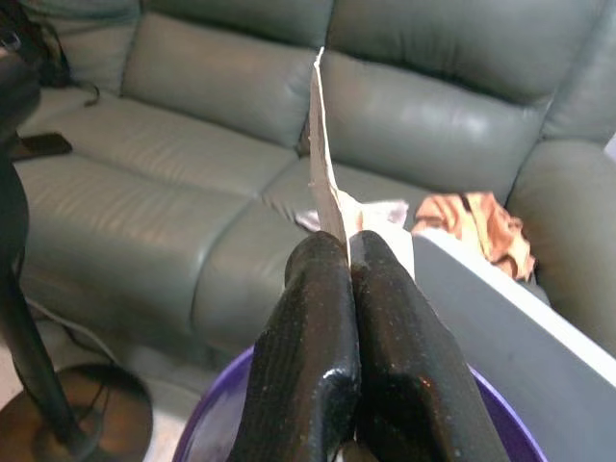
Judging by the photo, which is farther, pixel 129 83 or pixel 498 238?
pixel 129 83

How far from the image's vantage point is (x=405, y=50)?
0.870 meters

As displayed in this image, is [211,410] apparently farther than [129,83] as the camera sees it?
No

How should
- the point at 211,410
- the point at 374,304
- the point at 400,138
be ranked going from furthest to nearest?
1. the point at 400,138
2. the point at 211,410
3. the point at 374,304

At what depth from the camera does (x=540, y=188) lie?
0.814 metres

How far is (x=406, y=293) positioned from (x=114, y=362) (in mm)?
946

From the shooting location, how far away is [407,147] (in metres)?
0.879

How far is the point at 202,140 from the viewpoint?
883 mm

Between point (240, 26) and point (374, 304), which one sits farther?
point (240, 26)

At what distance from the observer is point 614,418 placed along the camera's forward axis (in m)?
0.307

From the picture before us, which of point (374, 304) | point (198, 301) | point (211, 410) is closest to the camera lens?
point (374, 304)

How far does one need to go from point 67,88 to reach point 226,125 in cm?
40.2

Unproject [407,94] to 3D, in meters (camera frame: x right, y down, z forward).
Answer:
(0.229, -0.303, 0.882)

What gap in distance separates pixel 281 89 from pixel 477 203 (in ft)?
1.701

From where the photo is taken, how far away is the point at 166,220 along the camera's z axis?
0.656m

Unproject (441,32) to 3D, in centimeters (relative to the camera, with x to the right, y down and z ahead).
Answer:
(29.0, -42.2, 83.3)

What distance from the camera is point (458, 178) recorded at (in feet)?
2.887

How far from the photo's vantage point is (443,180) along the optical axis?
0.886 metres

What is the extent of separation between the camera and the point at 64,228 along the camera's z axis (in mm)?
633

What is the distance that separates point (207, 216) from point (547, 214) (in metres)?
0.653

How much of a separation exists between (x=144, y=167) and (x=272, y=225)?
0.298 m

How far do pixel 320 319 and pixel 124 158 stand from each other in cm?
83.5

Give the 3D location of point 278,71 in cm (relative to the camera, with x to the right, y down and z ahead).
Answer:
(-6.8, -37.4, 92.8)
